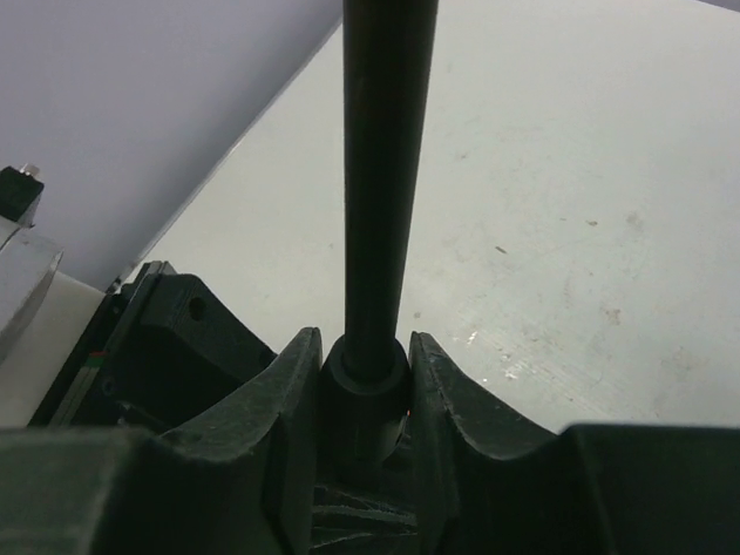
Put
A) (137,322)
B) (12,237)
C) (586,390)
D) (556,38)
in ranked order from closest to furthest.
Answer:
(12,237) < (137,322) < (586,390) < (556,38)

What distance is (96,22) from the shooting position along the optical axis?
0.550m

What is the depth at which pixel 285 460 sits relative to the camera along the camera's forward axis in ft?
0.249

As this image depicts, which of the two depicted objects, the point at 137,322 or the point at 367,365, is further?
the point at 137,322

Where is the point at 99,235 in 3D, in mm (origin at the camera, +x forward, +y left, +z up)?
(691, 367, 57)

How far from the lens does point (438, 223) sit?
0.563 m

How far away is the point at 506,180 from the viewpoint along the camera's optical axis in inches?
21.77

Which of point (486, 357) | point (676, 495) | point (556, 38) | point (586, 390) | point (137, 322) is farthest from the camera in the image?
point (556, 38)

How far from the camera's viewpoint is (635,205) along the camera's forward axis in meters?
0.496

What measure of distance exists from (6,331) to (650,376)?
47.3 centimetres

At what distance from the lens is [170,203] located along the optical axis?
2.455 feet

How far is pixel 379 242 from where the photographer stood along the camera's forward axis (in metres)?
0.096

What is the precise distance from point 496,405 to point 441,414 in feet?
0.038

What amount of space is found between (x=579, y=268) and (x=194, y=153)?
54.2 cm

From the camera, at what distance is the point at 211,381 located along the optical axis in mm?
162

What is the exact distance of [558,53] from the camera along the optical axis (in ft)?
1.913

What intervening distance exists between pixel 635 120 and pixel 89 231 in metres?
0.676

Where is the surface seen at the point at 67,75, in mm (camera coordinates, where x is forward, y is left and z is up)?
(559, 333, 222)

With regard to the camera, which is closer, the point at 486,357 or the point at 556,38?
the point at 486,357

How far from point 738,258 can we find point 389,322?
469 millimetres

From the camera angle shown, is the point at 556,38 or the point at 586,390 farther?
the point at 556,38

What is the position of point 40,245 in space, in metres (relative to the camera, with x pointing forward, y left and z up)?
(0.111, 0.071, 0.007)

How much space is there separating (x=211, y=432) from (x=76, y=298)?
0.103 m
